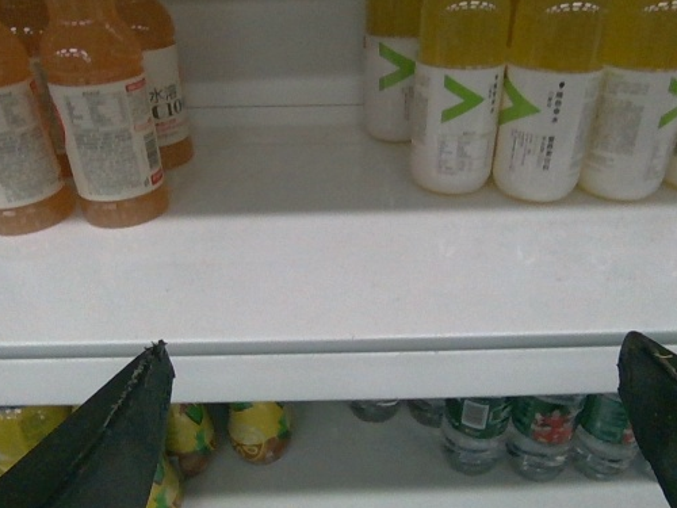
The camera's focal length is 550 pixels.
> Q: how far are the fingertips from the orange drink bottles at (72, 98)?
32.7 cm
> Q: how far are the fingertips from the yellow drink bottles at (547, 71)?
33.0 cm
